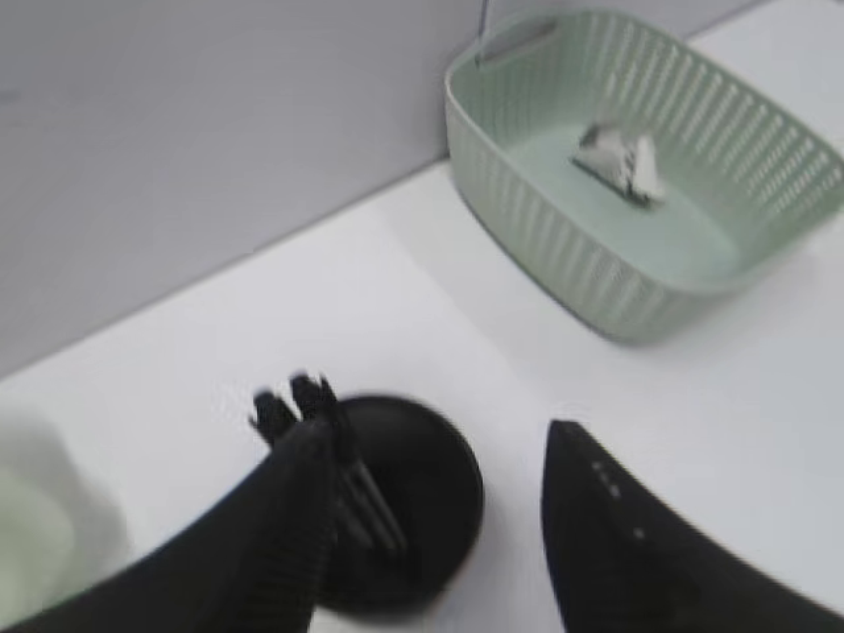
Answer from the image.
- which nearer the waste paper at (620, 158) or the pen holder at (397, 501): the pen holder
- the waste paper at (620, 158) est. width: 4.0 cm
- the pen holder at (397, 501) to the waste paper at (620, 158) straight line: 29.1 cm
